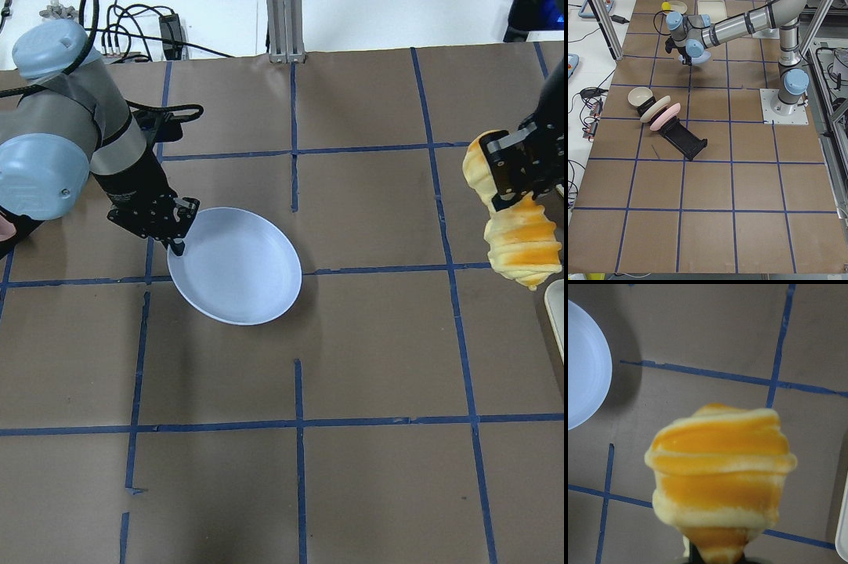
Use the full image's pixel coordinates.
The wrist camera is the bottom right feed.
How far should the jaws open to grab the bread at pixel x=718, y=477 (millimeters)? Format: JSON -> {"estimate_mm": 64}
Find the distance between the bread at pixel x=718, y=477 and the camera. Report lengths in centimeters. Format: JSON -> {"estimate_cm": 12.1}
